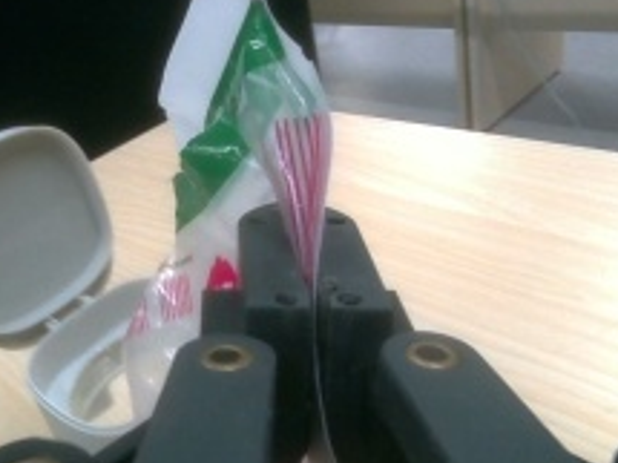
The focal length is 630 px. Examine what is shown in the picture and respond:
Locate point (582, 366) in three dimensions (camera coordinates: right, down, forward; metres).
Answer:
(0.132, 0.066, 0.324)

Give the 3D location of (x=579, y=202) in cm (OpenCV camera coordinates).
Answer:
(17.9, -2.0, 44.4)

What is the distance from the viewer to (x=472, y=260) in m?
0.409

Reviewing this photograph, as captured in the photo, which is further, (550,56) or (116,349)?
(550,56)

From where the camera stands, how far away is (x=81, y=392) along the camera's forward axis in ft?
0.802

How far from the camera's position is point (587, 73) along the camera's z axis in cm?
223.1

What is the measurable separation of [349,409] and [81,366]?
19.4 centimetres

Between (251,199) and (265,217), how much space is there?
14mm

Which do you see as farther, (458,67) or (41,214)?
(458,67)

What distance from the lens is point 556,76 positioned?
7.308 ft

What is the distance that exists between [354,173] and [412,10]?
4.814 ft

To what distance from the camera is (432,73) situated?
2329 mm

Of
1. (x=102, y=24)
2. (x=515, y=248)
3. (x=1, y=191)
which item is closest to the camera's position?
(x=1, y=191)

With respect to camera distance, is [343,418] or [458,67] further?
[458,67]

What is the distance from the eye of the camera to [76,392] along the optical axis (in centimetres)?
24.2

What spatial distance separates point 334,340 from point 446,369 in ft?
0.052

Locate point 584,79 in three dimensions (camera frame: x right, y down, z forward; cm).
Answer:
(91.7, -51.5, 220.6)

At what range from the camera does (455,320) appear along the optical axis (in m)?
0.365

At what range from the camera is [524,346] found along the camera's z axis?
1.117ft

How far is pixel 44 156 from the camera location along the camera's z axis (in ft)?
0.780

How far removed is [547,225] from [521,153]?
0.339 ft

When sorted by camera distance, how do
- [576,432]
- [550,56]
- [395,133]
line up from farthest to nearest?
[550,56] → [395,133] → [576,432]

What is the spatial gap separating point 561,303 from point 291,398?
315mm
